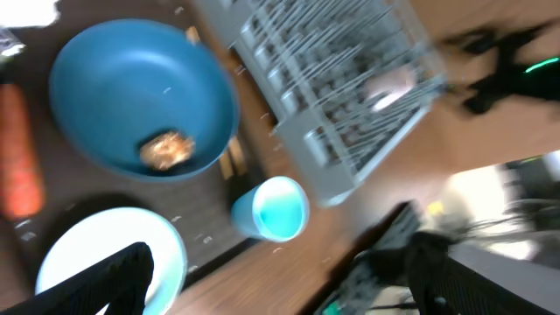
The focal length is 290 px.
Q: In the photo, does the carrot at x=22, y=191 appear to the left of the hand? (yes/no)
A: Yes
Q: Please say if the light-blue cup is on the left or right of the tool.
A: Left
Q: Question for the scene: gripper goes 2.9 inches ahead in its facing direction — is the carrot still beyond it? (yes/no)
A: Yes
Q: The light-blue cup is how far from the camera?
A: 15.7 inches
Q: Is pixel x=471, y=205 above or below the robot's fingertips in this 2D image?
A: Above
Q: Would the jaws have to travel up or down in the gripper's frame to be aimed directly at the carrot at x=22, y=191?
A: Down
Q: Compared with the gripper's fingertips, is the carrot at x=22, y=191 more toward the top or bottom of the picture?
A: Top
